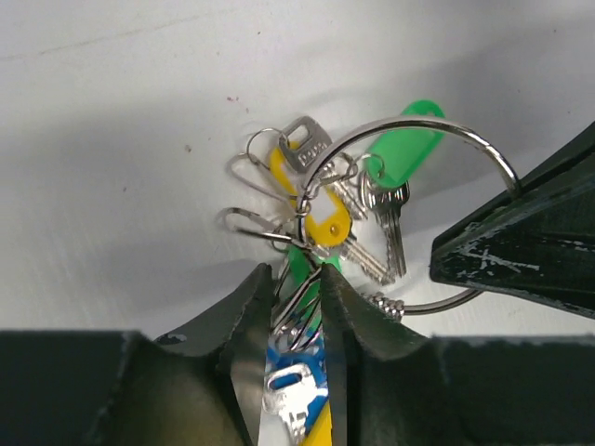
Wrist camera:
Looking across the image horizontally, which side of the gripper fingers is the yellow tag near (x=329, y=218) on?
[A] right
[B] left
A
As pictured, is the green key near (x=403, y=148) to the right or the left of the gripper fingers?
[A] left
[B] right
B
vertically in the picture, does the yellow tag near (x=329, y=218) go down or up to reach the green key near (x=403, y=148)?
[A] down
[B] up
B
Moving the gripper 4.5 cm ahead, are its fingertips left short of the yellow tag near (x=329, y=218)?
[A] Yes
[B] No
B
